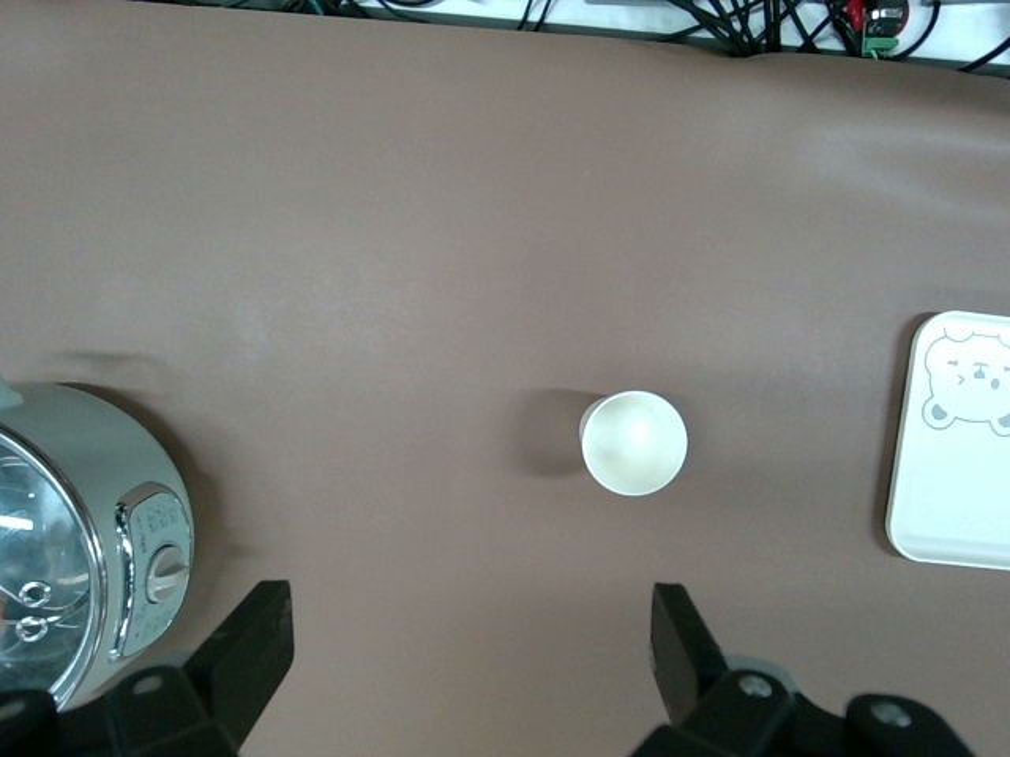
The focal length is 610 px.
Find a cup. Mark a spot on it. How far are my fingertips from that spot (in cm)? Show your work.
Where the fingertips would meet: pixel (471, 616), depth ≈ 16.4 cm
Cup: pixel (633, 434), depth ≈ 47.3 cm
Ahead = object depth - fingertip depth = 47.3 - 16.4 = 30.9 cm
Right of the fingertips ≈ 10.6 cm
Down from the fingertips ≈ -2.4 cm
Straight-line distance = √(ahead² + right² + down²) = √(30.9² + 10.6² + (-2.4)²) = 32.8 cm
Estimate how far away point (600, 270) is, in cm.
52.2
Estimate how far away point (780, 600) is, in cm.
54.3
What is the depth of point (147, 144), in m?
0.503
